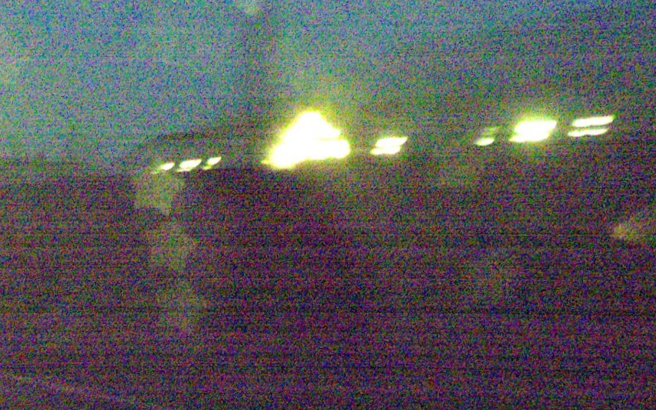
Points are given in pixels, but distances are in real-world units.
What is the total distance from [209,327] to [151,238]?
211 cm

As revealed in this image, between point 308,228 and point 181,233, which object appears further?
point 181,233

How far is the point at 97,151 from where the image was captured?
2363 inches

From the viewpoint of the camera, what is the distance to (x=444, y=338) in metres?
6.17

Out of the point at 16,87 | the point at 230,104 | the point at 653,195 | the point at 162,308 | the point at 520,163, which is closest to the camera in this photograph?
the point at 16,87

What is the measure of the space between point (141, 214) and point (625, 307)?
572cm

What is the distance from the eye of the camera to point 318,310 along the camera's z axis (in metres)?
6.91

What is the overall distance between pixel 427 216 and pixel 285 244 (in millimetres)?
1676

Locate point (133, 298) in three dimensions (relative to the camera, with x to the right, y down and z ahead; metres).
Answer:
(-2.10, 0.97, 8.05)

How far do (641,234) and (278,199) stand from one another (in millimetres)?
3592

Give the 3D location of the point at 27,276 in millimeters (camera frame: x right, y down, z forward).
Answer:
(-4528, 1039, 11056)

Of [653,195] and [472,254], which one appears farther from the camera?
[472,254]

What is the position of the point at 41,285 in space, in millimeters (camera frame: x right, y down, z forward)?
(-4219, 1158, 10837)

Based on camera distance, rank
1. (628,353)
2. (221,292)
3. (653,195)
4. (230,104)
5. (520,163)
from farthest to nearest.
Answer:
1. (230,104)
2. (221,292)
3. (520,163)
4. (653,195)
5. (628,353)

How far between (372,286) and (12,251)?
20.8 ft

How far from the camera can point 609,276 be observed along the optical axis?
255 inches

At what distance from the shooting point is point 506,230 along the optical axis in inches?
274

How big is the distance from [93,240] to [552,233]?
6.12 m

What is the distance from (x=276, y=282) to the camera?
8.41 m

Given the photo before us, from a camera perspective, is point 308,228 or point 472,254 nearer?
point 472,254

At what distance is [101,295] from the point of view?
834cm

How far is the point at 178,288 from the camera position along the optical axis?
9.20m

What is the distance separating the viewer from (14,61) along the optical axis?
2.77m
